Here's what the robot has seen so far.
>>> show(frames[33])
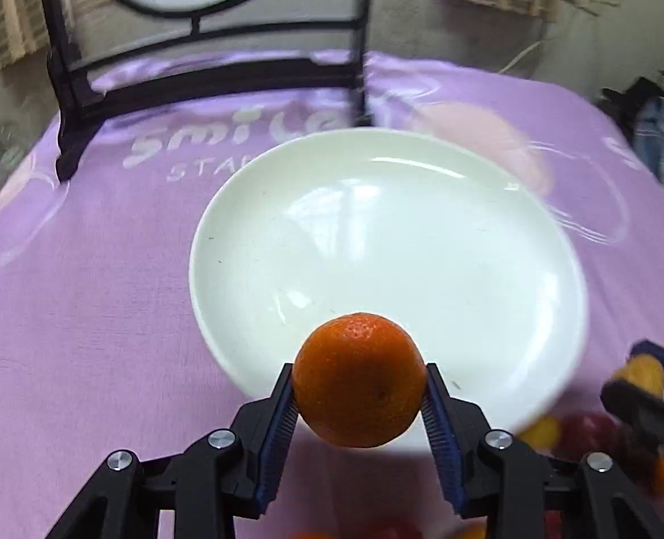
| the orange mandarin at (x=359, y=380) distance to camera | 98 mm |
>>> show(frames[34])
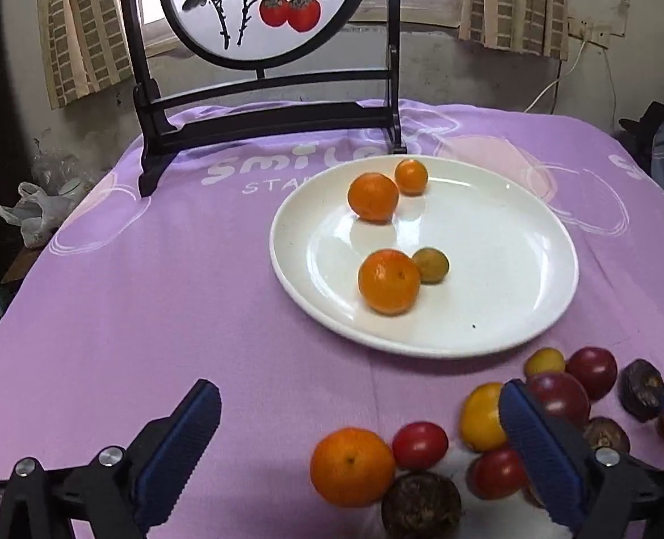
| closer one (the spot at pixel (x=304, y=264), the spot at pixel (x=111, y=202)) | the spot at pixel (x=304, y=264) |
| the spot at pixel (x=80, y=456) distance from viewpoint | 175 mm |
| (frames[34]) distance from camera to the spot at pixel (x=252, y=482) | 171 mm |
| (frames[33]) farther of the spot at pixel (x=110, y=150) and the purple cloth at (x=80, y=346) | the spot at pixel (x=110, y=150) |
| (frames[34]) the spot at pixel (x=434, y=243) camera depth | 297 mm |
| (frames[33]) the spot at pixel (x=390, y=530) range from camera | 127 mm |
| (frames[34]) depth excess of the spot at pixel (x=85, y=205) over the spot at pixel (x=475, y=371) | 189 mm |
